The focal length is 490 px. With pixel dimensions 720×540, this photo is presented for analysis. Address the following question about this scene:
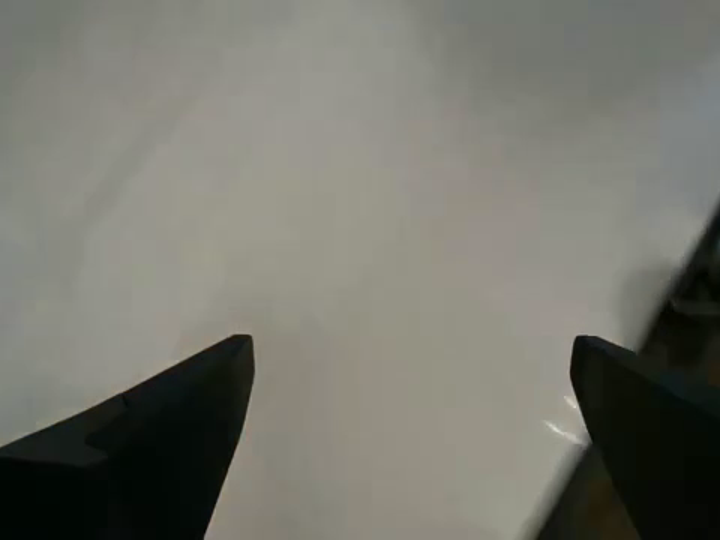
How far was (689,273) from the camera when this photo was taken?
14.66 inches

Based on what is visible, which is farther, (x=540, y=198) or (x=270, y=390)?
(x=540, y=198)

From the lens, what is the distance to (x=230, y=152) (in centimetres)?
31.6

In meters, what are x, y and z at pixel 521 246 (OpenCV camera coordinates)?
(0.121, -0.017, 0.366)

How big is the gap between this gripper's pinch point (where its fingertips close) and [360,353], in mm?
224

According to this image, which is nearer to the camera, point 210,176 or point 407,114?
point 210,176

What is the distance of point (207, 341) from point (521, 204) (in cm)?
24.6

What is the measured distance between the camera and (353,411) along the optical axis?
0.327 m

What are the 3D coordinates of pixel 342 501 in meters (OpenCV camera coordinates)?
(-0.012, 0.155, 0.322)

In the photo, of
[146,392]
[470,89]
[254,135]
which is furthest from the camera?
[470,89]

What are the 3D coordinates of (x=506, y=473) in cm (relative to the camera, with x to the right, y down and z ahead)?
(10.6, 14.8, 35.2)

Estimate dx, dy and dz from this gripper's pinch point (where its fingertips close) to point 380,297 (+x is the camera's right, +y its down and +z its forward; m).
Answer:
(0.005, -0.001, 0.226)

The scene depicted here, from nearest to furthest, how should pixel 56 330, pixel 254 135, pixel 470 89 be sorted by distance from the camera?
pixel 56 330
pixel 254 135
pixel 470 89

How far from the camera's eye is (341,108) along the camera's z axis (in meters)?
0.337

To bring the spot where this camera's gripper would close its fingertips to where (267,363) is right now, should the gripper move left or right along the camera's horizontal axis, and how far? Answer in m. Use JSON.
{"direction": "left", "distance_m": 0.068}

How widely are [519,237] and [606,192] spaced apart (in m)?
0.088

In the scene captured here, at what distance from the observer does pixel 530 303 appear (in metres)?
0.365

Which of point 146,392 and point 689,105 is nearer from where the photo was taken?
point 146,392

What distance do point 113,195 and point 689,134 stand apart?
45.2cm

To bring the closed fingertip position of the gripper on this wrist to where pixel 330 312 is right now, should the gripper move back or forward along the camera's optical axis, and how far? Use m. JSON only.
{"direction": "forward", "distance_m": 0.217}

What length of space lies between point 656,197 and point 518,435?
0.226 m

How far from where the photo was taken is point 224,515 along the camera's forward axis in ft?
0.993

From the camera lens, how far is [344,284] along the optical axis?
1.084ft

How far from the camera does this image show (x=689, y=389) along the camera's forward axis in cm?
7.6

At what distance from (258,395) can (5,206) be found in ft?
0.622

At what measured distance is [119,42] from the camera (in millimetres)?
303

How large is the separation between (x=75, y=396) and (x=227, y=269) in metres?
0.117
